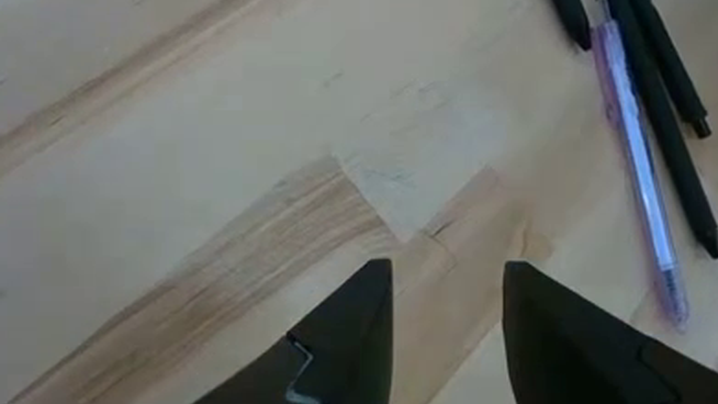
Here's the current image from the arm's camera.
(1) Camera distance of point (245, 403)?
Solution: About 6.0 centimeters.
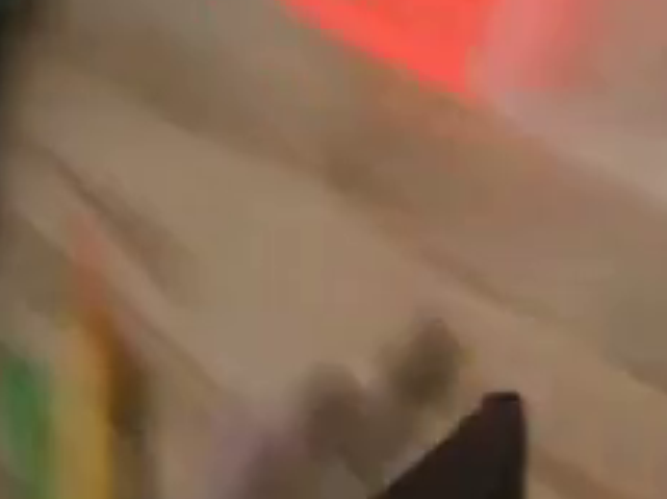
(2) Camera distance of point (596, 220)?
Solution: About 26.7 centimeters.
